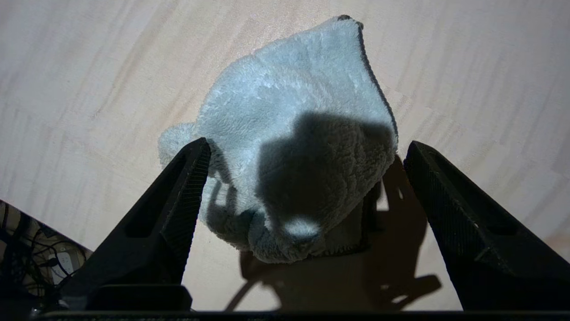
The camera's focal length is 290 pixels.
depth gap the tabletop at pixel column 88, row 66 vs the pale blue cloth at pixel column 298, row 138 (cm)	7.3
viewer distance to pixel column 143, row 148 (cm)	20.2
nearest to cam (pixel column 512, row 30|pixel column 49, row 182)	pixel column 512, row 30
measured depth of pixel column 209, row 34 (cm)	19.0
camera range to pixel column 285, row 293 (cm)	20.8
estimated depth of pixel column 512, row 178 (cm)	18.9
